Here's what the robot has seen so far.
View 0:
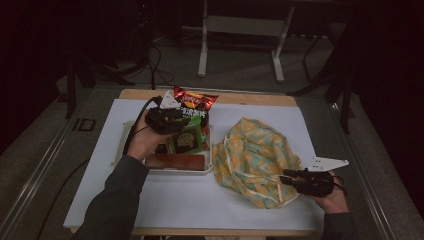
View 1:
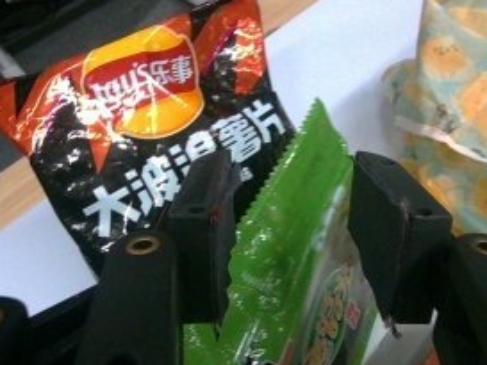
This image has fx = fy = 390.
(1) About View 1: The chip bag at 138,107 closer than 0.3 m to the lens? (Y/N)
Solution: Y
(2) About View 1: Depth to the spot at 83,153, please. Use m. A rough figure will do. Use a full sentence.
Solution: From the lens, the spot at 83,153 is about 0.18 m away.
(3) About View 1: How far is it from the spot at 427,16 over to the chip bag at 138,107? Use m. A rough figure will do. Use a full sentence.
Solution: Measured point to point, the spot at 427,16 and the chip bag at 138,107 are 0.19 m apart.
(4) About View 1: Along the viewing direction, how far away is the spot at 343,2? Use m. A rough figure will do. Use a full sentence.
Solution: From the lens, the spot at 343,2 is about 0.44 m away.
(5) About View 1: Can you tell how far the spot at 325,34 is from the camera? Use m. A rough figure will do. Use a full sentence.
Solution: Seen from the camera, the spot at 325,34 lies at a depth of 0.41 m.
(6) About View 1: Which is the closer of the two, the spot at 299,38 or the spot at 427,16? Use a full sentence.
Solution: Of the spot at 299,38 and the spot at 427,16, the shallower in depth is the spot at 427,16.
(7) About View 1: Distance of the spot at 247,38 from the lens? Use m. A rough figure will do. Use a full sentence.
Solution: The spot at 247,38 has a depth from the camera of 0.21 m.
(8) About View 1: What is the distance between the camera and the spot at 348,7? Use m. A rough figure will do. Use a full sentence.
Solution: The camera depth at the spot at 348,7 is 0.43 m.
